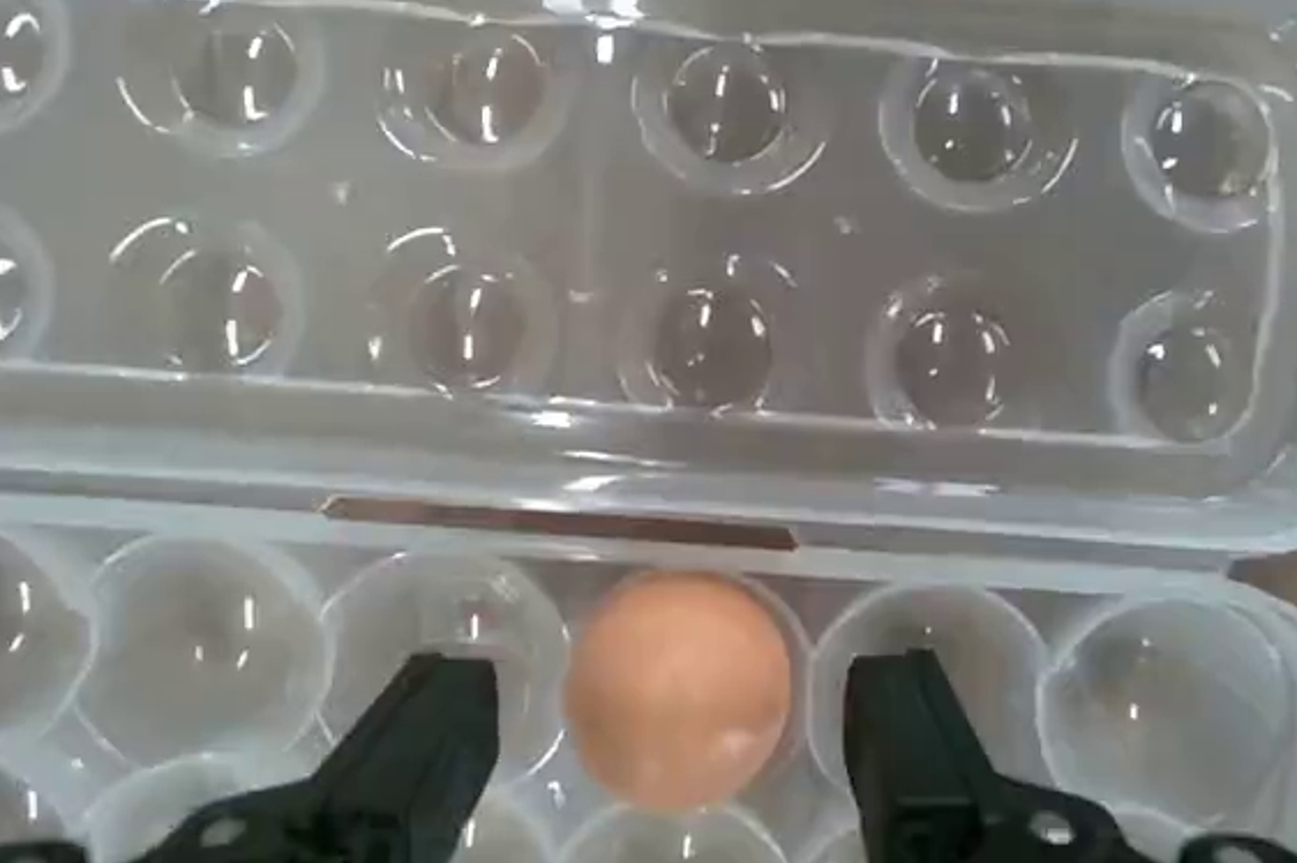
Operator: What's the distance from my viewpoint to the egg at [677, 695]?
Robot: Estimated at 152 mm.
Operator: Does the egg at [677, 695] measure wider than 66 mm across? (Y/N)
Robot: N
